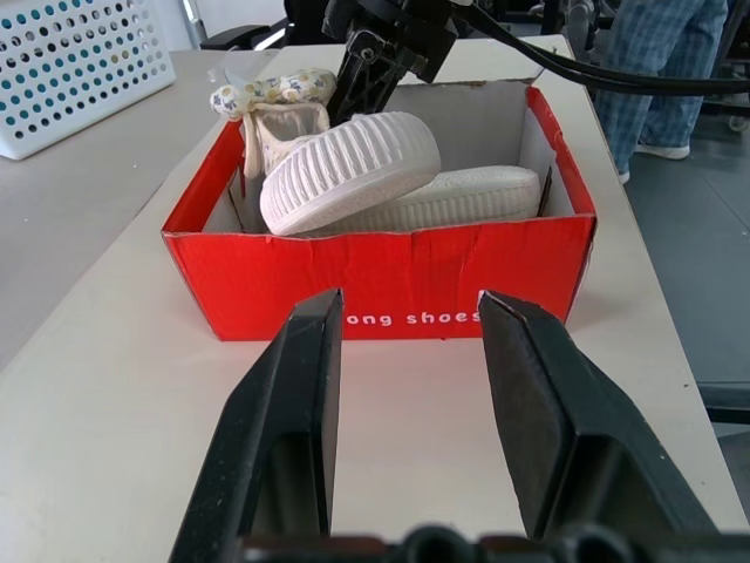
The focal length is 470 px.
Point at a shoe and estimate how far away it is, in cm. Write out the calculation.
Location: (373, 158)
Edge pixels: (261, 202), (431, 135)
Apparent span = sqrt((431 - 261)^2 + (202 - 135)^2) = 183 px
True span: about 7.8 cm
Distance from the camera = focal length * true span / apparent span = 470 * 7.8 / 183 = 20.0 cm
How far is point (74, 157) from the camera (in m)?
0.466
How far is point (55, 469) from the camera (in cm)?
21.8
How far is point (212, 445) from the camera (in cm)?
6.4
